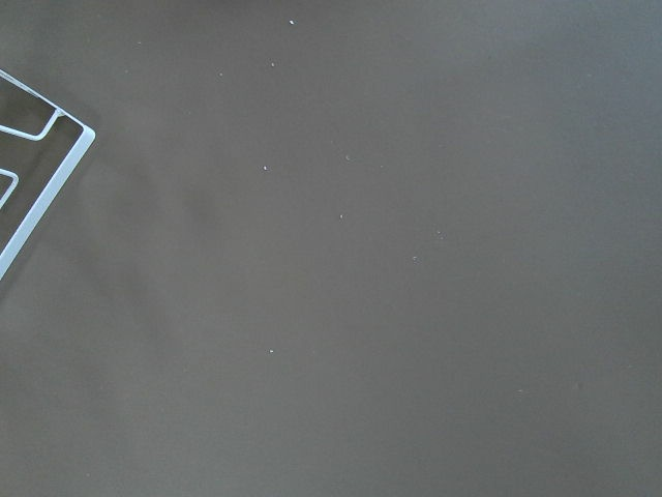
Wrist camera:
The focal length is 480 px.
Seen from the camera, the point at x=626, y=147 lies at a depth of 34 cm.
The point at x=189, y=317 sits 35 cm from the camera.
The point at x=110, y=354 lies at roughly 35 cm from the camera.
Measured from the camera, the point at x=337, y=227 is 35 cm away.
